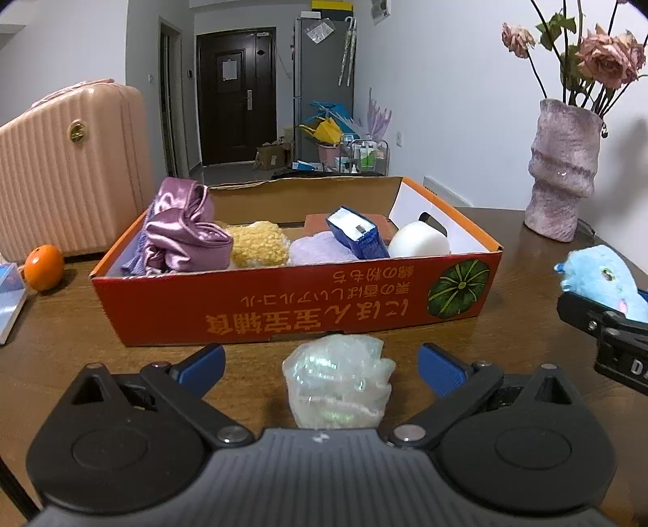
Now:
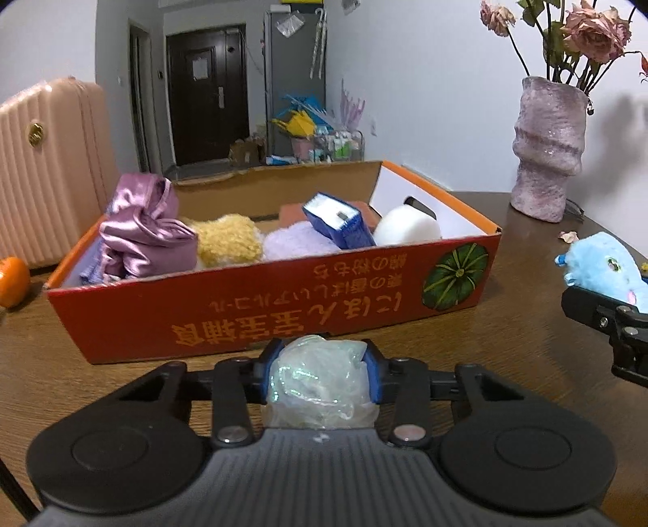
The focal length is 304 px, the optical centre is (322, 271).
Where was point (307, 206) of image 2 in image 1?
[330, 217]
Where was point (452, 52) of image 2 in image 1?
[477, 68]
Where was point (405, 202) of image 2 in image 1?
[420, 217]
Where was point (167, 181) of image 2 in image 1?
[204, 186]
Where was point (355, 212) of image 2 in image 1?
[372, 226]
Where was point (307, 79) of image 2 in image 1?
[335, 86]
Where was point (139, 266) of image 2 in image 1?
[179, 262]
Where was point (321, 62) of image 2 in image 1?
[350, 70]
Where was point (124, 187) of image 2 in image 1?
[166, 191]
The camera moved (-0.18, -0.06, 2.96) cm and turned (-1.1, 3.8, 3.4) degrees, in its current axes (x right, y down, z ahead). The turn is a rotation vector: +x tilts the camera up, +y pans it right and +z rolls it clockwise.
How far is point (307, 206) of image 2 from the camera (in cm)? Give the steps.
Match in image 1: (330, 217)
Lens distortion: small
With the camera's turn undone = (330, 217) rotated by (1.1, -3.8, -3.4) degrees = (306, 211)
Parallax in y = 211 - 206 = 5 px, too small to triangulate
Depth ≈ 24.0 cm
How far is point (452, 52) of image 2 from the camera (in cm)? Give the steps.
Match in image 1: (477, 68)
Lens distortion: too large to triangulate
Depth ≈ 79.2 cm
